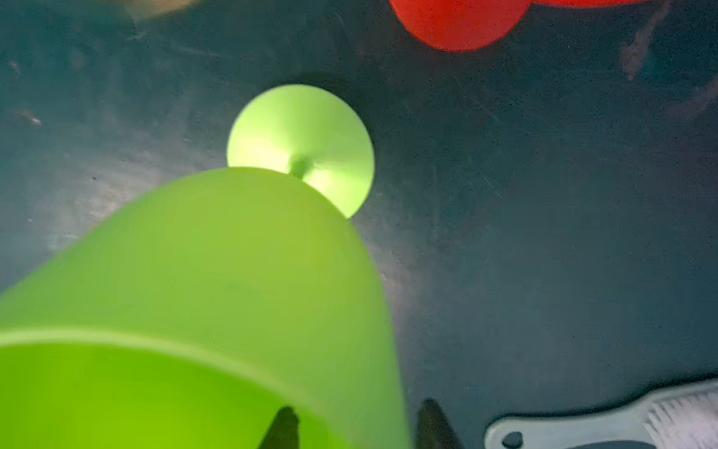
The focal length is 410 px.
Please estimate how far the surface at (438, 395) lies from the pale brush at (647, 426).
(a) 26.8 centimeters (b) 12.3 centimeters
(b)
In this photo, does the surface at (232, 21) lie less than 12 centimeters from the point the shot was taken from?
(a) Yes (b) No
(b)
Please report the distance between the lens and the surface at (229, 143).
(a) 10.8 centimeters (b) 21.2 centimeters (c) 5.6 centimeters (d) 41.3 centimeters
(b)
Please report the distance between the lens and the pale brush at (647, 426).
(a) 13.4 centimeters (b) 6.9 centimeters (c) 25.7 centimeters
(c)
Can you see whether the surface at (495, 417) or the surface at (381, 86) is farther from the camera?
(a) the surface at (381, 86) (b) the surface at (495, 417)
(b)
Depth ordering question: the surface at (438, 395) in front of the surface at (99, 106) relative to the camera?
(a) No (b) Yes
(a)
